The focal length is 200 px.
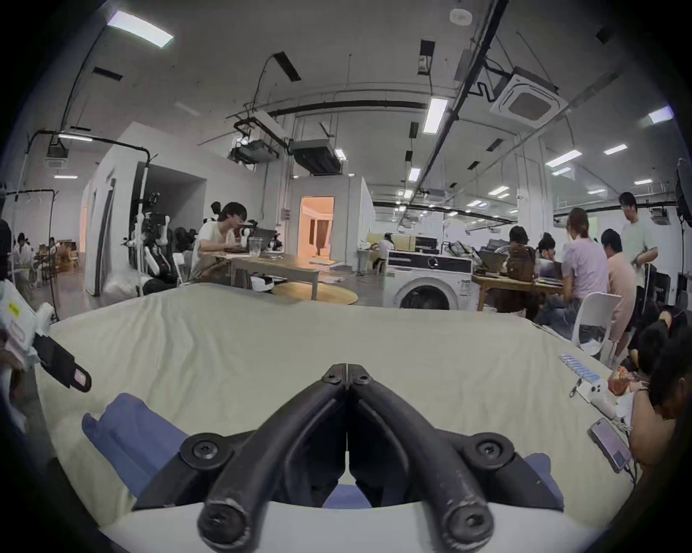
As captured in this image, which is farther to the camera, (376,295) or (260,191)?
(260,191)

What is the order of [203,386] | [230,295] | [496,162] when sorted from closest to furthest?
[203,386] < [230,295] < [496,162]

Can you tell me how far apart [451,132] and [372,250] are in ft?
16.513

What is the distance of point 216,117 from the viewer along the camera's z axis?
4.208m

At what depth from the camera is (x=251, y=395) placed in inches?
12.52

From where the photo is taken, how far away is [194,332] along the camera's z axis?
502mm

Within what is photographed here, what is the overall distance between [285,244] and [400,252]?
574.3cm

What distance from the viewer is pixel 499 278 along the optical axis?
1.145m

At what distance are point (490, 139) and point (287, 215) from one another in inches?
300.99

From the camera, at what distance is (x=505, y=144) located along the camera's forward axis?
4.815 metres

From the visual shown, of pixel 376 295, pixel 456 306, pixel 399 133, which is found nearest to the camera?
pixel 456 306

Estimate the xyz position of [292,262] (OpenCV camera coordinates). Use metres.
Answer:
(-0.325, -0.086, 1.216)

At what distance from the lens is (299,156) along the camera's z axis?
15.864ft

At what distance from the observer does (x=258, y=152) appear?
15.411ft

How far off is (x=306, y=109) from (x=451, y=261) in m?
4.105

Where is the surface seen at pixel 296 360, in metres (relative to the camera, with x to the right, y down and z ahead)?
(-0.122, 0.207, 0.468)

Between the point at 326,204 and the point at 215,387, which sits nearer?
the point at 215,387

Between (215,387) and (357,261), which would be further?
(357,261)

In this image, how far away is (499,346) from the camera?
0.553 metres

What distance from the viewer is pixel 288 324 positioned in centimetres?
69.2

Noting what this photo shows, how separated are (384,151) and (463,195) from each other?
375.4cm

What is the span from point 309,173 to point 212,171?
3.288m

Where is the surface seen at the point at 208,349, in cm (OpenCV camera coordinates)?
(-35.7, 19.0, 43.6)
